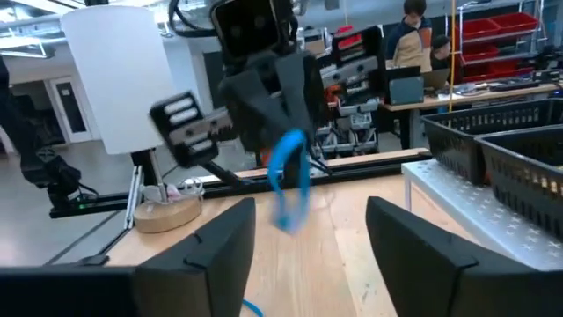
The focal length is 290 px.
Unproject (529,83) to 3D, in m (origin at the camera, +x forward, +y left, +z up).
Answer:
(2.124, -1.863, 0.581)

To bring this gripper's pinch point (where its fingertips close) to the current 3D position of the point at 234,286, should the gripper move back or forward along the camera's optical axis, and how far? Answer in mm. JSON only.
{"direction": "back", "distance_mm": 32}

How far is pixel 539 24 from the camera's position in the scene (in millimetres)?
3994

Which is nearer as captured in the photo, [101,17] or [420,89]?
[101,17]

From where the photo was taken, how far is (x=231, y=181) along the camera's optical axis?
702 millimetres

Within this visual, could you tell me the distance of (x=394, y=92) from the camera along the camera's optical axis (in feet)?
6.98

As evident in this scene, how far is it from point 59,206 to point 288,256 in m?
0.66

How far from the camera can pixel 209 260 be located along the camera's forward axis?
0.06m

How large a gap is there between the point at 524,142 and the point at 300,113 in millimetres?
192

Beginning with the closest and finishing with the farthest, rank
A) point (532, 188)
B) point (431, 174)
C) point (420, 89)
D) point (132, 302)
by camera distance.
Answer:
1. point (132, 302)
2. point (532, 188)
3. point (431, 174)
4. point (420, 89)

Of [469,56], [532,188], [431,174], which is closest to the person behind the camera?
[532,188]

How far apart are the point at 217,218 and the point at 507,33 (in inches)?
212.22

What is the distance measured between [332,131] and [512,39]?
3.66 m

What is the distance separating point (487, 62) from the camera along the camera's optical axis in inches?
144.87

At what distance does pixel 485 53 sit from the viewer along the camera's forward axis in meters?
3.96

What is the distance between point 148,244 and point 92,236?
2.59 m

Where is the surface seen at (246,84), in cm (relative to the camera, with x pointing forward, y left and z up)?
(19.7, 2.5, 5.3)

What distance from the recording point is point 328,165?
2.613 feet

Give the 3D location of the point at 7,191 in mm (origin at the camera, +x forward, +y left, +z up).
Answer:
(4372, 4285, -489)

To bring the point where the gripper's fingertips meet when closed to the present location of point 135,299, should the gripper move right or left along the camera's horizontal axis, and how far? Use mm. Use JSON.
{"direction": "left", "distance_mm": 29}

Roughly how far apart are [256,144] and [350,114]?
2.16 m

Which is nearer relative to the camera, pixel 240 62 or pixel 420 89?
pixel 240 62

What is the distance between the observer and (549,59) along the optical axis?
2694 millimetres

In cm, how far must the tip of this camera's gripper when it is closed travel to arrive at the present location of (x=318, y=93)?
12.0

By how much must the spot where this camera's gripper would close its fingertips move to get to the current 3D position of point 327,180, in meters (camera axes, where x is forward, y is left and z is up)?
(0.581, -0.098, -0.032)

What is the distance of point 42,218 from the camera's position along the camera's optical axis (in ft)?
10.45

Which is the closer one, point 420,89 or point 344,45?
point 344,45
